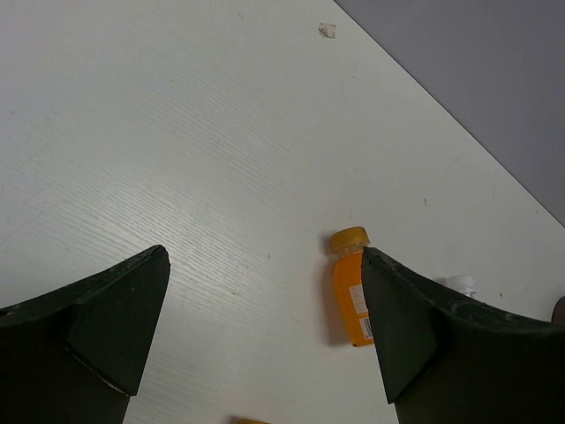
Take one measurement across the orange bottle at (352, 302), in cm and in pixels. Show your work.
Real span: about 11.7 cm
Opposite edges: (349, 228), (354, 345)
Span in pixels = sqrt((354 - 349)^2 + (345 - 228)^2) = 117 px
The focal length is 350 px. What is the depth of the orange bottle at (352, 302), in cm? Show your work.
Distance = focal length * real span / span in pixels = 350 * 11.7 / 117 = 35.0 cm
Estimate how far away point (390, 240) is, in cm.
43.9
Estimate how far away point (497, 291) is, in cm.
52.8
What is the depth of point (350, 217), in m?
0.414
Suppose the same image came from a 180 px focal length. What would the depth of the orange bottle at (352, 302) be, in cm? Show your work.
Distance = focal length * real span / span in pixels = 180 * 11.7 / 117 = 18.0 cm
